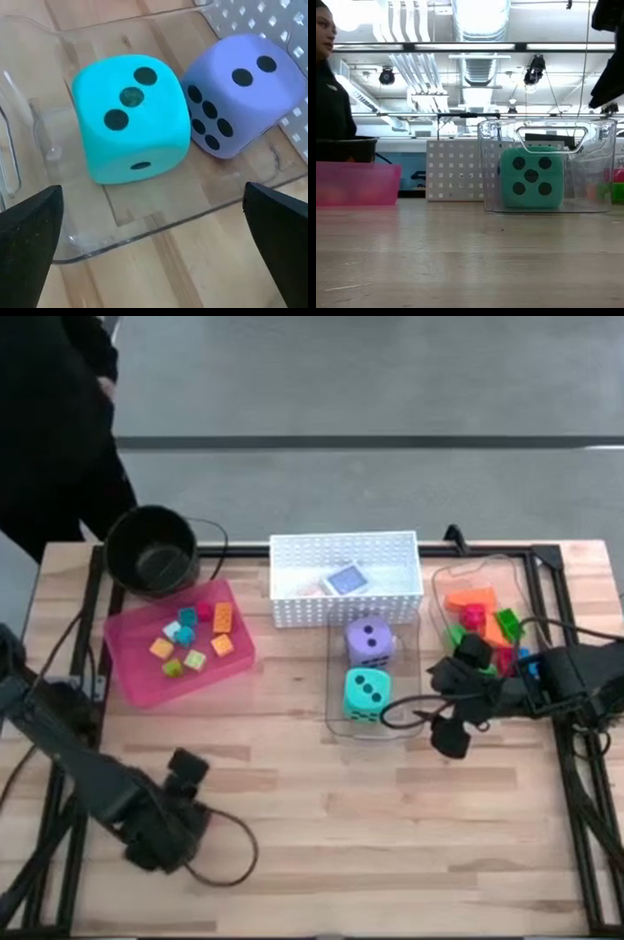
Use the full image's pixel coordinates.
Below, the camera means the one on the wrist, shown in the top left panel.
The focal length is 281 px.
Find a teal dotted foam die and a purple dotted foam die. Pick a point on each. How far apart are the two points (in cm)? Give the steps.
Teal dotted foam die: pixel (131, 120), depth ≈ 19.5 cm
Purple dotted foam die: pixel (243, 94), depth ≈ 21.1 cm
Gap in the image plane ≈ 8.7 cm
Depth gap = 21.1 − 19.5 = 1.6 cm
Straight-line distance = √(gap in the image plane² + depth gap²) = √(8.7² + 1.6²) = 8.8 cm
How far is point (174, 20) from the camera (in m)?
0.351
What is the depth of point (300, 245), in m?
0.077
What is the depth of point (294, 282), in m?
0.080
